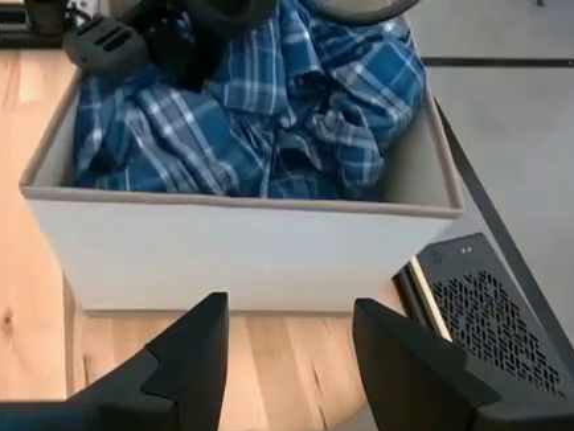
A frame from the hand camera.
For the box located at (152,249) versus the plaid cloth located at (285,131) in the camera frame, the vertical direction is down.
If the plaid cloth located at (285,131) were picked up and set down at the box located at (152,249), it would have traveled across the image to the left.
